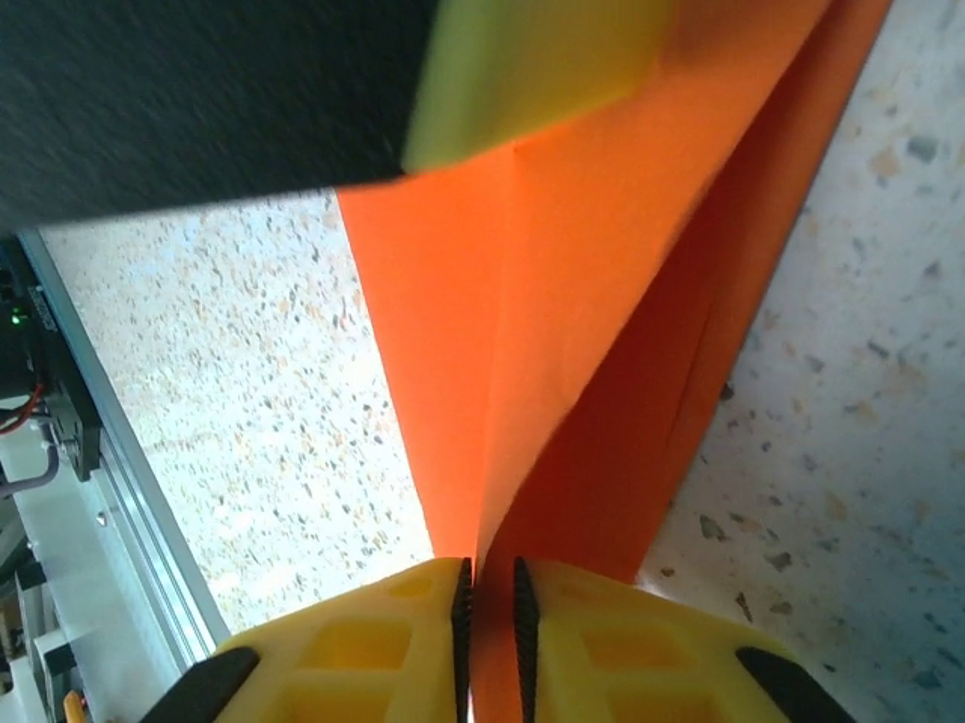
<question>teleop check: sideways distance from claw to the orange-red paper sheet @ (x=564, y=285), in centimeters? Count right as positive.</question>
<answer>1.1</answer>
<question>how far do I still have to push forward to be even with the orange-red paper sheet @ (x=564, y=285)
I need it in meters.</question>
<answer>0.018</answer>
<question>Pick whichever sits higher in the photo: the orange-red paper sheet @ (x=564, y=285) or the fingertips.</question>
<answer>the orange-red paper sheet @ (x=564, y=285)</answer>
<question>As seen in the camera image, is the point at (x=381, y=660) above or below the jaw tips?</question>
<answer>below</answer>
